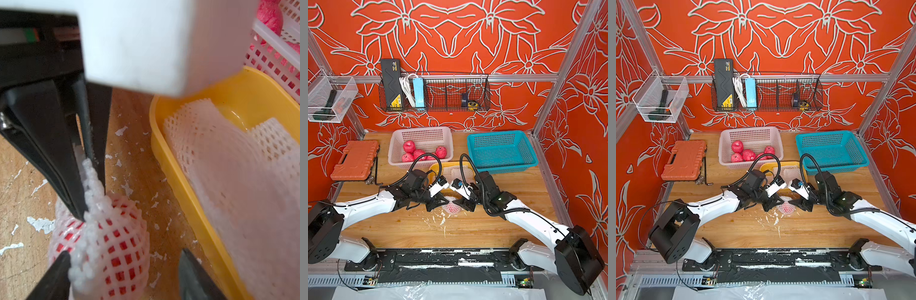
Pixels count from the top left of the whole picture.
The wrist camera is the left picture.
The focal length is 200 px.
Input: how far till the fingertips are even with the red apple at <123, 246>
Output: 1.1 centimeters from the fingertips.
